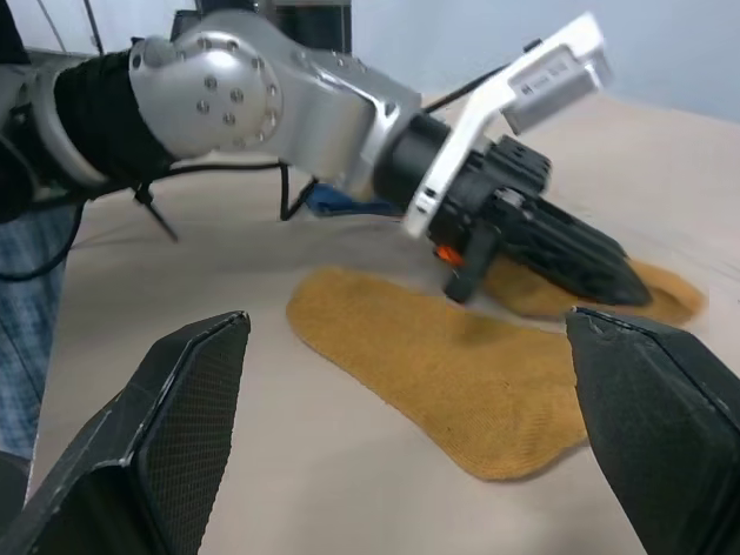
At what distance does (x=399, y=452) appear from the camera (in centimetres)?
18.1

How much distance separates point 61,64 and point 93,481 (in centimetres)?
24.8

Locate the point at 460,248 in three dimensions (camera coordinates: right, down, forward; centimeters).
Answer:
(4.5, -1.4, 23.1)

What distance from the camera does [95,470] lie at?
0.181 feet

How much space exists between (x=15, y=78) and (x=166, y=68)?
0.299 feet

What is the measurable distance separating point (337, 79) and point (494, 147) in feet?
0.28

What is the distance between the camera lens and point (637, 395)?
0.244 feet

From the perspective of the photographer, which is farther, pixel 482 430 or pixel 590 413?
pixel 482 430

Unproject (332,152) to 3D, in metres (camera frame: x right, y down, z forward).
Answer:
(-0.019, -0.061, 0.227)

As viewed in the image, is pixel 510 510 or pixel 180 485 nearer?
pixel 180 485

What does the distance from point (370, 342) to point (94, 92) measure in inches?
6.92

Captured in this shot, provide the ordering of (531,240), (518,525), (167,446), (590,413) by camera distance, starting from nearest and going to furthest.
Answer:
(167,446), (590,413), (518,525), (531,240)

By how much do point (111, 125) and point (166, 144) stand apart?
0.084 ft

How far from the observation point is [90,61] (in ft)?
0.72

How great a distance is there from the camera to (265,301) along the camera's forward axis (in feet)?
0.87

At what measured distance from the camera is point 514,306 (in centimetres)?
25.5

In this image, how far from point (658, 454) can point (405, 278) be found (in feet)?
0.72

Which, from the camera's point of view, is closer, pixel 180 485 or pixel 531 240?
pixel 180 485

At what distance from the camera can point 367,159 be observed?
0.23m

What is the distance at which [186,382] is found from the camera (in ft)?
0.23

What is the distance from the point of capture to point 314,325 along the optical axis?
0.24 m

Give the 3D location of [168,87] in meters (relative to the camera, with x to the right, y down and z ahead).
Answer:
(-0.090, -0.085, 0.204)

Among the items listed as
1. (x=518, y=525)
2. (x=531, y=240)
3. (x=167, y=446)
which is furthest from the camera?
(x=531, y=240)
